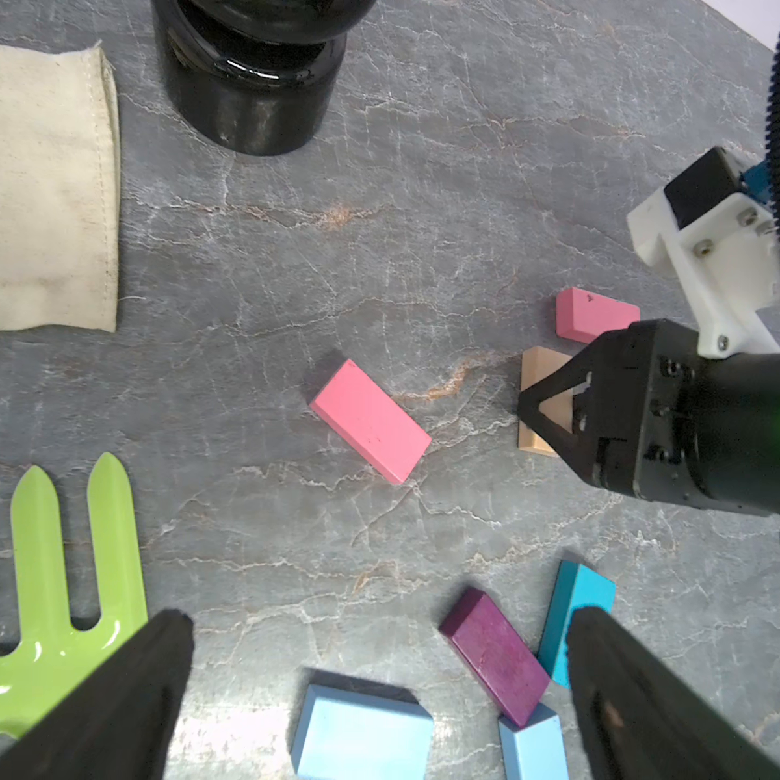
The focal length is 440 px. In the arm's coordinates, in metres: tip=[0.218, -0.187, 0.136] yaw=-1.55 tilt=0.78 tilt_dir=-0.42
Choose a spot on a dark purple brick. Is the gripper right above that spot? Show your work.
Dark purple brick: at (495, 652)
Spot straight below the gripper: (269, 554)
Gap right in the image ≈ 0.115 m
Gap up in the image ≈ -0.049 m
Image right, in the arm's axes = (cos(yaw), sin(yaw)) = (cos(-1.55), sin(-1.55)) = (0.021, -1.000)
Image up, in the arm's axes = (-sin(yaw), cos(yaw)) = (1.000, 0.021)
Move = gap right × image right + gap up × image up = 0.115 × (0.021, -1.000) + (-0.049) × (1.000, 0.021) = (-0.047, -0.116) m
Target = tip + move = (0.218, -0.187) + (-0.047, -0.116) = (0.171, -0.303) m
Distance to move = √((-0.047)² + (-0.116)²) = 0.125 m
Lined up (within 0.02 m)? 0.125 ≥ 0.02, so no
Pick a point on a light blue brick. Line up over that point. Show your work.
Light blue brick: at (363, 740)
Spot straight below the gripper: (269, 554)
Gap right in the image ≈ 0.042 m
Gap up in the image ≈ -0.074 m
Image right, in the arm's axes = (cos(yaw), sin(yaw)) = (cos(-1.55), sin(-1.55)) = (0.021, -1.000)
Image up, in the arm's axes = (-sin(yaw), cos(yaw)) = (1.000, 0.021)
Move = gap right × image right + gap up × image up = 0.042 × (0.021, -1.000) + (-0.074) × (1.000, 0.021) = (-0.073, -0.044) m
Target = tip + move = (0.218, -0.187) + (-0.073, -0.044) = (0.145, -0.231) m
Distance to move = √((-0.073)² + (-0.044)²) = 0.085 m
Lined up already (within 0.02 m)? 0.085 ≥ 0.02, so no
